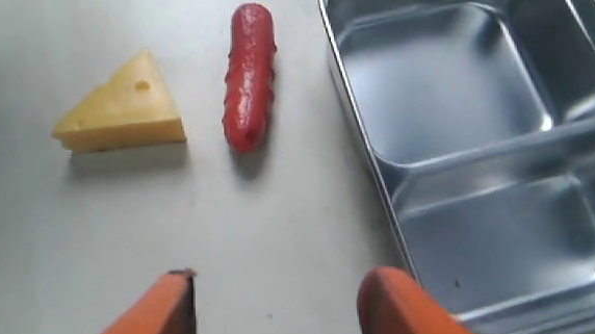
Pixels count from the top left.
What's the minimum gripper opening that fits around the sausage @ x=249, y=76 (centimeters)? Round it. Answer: 3 cm or so.
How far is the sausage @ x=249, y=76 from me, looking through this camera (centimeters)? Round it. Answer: It's roughly 30 cm from the lens.
